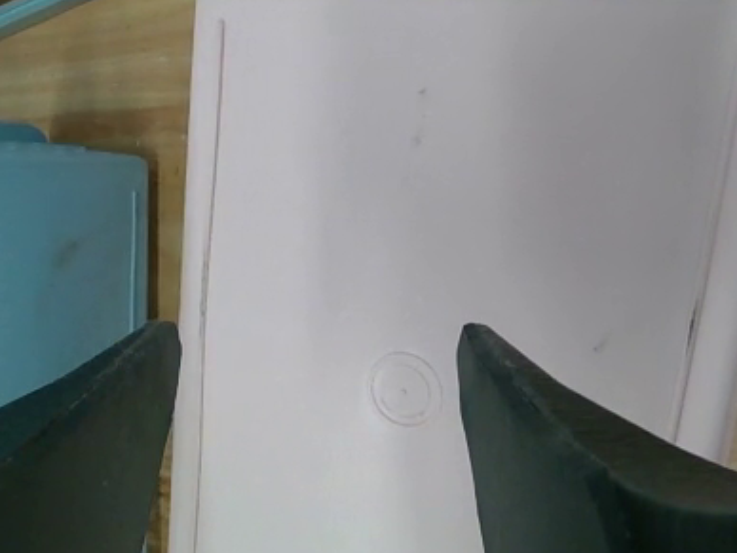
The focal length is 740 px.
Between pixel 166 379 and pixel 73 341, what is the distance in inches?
8.98

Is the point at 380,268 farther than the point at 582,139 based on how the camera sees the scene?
Yes

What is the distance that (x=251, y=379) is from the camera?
0.272m

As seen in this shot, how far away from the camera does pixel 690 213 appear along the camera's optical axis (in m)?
0.203

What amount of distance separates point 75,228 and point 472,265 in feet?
0.640

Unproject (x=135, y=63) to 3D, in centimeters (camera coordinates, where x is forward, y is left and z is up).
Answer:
(37.3, 12.0, 11.0)

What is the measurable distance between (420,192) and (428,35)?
0.048 meters

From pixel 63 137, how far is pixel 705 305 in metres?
0.339

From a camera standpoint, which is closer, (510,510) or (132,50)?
(510,510)

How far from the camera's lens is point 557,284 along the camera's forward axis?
22.1 cm

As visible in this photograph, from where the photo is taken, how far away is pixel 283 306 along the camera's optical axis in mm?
261

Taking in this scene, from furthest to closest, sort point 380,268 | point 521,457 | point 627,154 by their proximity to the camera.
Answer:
point 380,268
point 627,154
point 521,457

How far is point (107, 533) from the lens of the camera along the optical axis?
10.6cm

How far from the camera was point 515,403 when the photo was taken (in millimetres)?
103

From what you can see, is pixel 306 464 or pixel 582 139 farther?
pixel 306 464

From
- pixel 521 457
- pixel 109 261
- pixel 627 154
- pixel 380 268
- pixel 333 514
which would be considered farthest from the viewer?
pixel 109 261

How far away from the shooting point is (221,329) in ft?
0.901

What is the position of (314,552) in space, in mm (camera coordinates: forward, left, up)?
(274, 20, -101)

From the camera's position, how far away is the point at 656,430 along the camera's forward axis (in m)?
0.216

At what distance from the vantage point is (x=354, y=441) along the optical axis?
259mm

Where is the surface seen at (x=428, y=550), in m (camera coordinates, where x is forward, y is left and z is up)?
(0.254, -0.020, -0.092)

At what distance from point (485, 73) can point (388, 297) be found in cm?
7.7

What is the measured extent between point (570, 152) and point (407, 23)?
2.53 inches
